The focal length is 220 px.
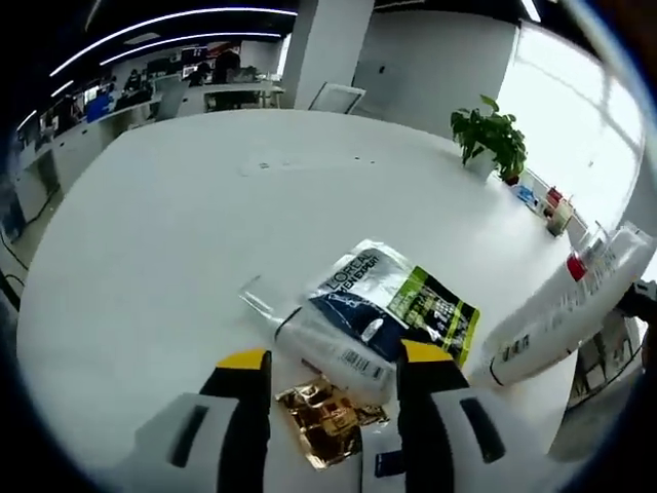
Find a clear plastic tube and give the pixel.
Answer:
[339, 348]

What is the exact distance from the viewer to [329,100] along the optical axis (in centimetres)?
91.2

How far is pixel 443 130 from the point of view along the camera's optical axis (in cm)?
202.4

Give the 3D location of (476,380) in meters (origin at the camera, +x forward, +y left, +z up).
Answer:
(0.138, -0.133, -0.124)

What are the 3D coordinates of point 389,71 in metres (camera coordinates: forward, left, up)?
(2.241, -0.791, 2.450)

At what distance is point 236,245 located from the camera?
7.80 inches

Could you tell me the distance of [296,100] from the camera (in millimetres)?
2121

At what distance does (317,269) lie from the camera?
0.201 metres

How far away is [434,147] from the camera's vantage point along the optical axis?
2.713 feet

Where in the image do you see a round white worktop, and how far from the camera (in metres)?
[154, 226], 0.188 metres

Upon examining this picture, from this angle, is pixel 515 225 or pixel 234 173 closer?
pixel 234 173

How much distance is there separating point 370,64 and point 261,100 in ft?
5.708

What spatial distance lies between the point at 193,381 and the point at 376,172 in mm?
423

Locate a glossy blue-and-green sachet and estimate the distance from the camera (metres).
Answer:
(395, 298), 0.190 metres

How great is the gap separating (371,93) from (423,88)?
92.1 centimetres

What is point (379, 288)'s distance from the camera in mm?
196

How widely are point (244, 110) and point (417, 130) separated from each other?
943 mm

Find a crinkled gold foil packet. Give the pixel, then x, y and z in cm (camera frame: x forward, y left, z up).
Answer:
(323,416), at (10.7, 0.6, -10.9)

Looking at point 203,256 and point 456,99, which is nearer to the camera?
point 203,256

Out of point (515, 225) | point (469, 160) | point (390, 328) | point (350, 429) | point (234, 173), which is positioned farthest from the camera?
point (469, 160)

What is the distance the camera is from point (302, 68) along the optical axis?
72.16 inches
